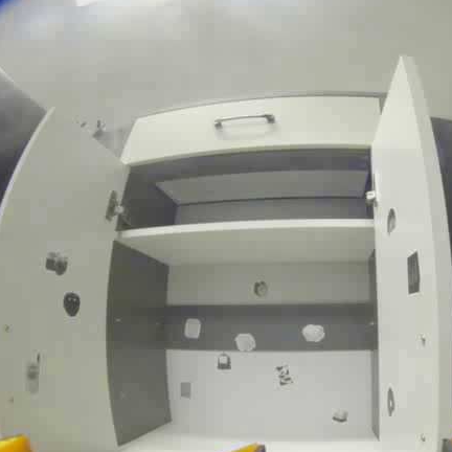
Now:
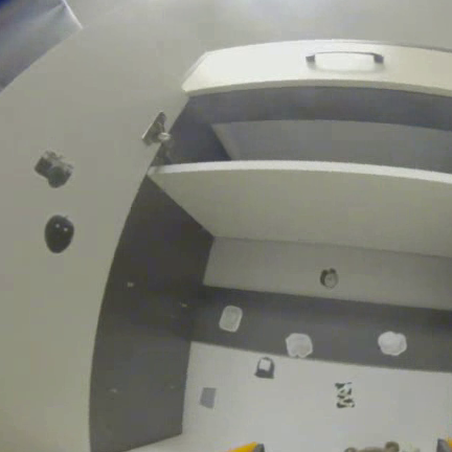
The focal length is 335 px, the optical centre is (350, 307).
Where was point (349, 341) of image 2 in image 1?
[282, 335]
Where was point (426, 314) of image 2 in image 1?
[337, 308]
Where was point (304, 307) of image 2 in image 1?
[245, 312]
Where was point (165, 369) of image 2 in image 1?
[153, 373]
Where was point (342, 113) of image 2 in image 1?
[247, 166]
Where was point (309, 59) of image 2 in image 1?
[216, 125]
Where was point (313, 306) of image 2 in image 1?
[251, 311]
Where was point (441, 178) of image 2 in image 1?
[316, 223]
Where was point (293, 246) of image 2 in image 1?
[229, 266]
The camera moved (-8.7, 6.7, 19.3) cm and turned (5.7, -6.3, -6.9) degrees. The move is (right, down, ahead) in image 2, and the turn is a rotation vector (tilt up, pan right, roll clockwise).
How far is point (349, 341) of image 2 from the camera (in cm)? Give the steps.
Match in image 1: (282, 335)
Lens distortion: too large to triangulate
Depth: about 57.0 cm
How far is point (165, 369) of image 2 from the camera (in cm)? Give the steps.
Match in image 1: (153, 373)
Lens distortion: too large to triangulate
Depth: about 48.9 cm
